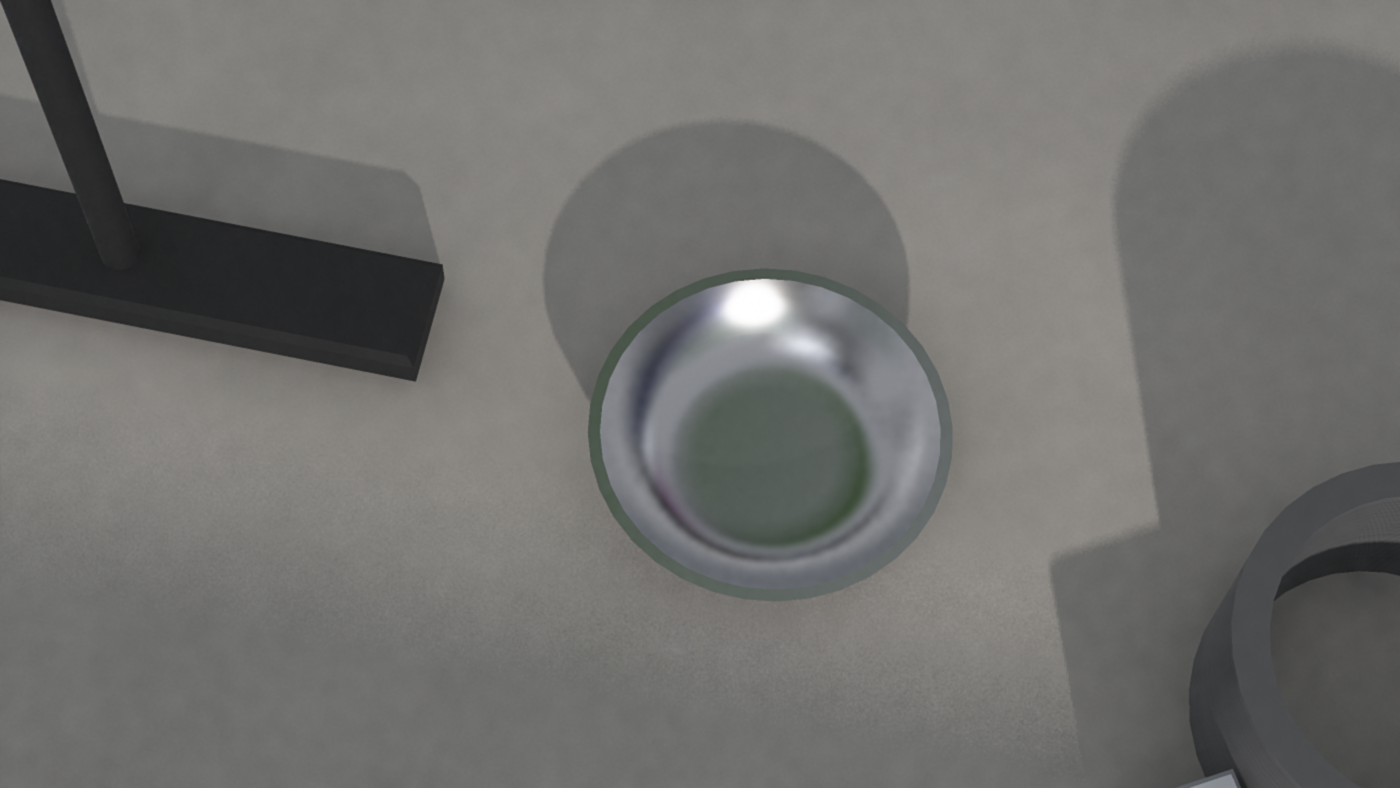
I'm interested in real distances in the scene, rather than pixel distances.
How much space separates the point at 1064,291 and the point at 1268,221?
0.195 ft

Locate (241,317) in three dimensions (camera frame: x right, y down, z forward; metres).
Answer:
(-0.115, -0.019, 0.639)

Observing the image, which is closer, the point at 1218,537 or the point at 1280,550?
the point at 1280,550

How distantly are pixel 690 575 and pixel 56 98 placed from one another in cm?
18.2

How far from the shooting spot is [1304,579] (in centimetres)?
62.6

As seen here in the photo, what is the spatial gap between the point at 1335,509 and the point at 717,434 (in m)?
0.15

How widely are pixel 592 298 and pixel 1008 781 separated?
16.3cm

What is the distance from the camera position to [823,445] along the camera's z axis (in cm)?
63.7

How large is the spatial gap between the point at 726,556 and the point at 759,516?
14 millimetres

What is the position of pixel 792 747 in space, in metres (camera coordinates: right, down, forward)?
(0.022, 0.084, 0.608)

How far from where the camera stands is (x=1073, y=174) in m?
0.68

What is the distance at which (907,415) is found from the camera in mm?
634

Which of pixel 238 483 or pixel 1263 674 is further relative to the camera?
pixel 238 483

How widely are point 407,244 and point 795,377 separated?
0.11 m

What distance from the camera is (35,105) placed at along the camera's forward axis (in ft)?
2.22

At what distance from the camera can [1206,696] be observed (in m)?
0.59

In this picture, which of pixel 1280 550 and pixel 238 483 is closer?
pixel 1280 550

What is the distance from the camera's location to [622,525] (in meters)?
0.61

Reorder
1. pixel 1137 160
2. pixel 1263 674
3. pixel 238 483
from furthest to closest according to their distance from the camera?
1. pixel 1137 160
2. pixel 238 483
3. pixel 1263 674

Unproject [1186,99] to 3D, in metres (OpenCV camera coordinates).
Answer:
(0.131, -0.079, 0.688)

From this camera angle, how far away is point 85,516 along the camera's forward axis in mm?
628

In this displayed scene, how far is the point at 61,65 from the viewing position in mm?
561

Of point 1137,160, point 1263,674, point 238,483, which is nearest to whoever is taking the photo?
point 1263,674
